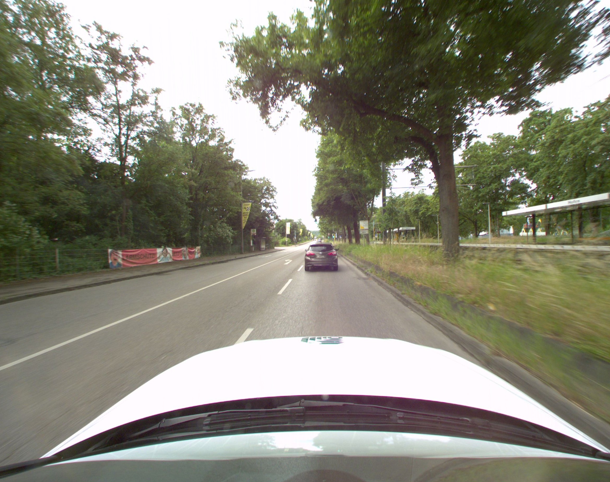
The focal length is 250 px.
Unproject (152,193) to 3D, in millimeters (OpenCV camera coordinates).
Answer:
(-10165, -3142, 17656)

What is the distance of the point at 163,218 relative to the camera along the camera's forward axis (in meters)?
17.9

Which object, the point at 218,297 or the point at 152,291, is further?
the point at 152,291

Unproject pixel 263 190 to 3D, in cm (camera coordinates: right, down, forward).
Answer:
(-701, -873, 4484)

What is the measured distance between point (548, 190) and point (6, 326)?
1206 inches

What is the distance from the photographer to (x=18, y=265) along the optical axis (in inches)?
395

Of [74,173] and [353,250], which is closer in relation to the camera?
[74,173]

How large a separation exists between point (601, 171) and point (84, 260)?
30.9m

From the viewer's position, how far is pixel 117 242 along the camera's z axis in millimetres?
15059

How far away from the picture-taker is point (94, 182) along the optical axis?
17.7 meters

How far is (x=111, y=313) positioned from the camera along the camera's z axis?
5.92m

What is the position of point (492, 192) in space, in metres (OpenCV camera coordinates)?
(18.80, -4.75, 24.39)

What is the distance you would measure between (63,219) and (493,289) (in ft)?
65.5

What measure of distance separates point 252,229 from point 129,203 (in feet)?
101

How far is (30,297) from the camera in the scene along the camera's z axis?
25.7 ft

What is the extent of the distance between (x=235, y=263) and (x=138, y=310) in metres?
13.4

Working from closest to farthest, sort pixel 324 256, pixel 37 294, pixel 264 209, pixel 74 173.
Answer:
pixel 37 294 → pixel 74 173 → pixel 324 256 → pixel 264 209

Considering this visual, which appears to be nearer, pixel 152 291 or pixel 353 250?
pixel 152 291

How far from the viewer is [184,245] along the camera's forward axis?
2448 cm

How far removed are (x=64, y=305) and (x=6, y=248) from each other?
5611 mm

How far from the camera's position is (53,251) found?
12.3m

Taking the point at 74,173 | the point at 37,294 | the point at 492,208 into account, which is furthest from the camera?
the point at 492,208

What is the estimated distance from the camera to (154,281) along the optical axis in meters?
10.8
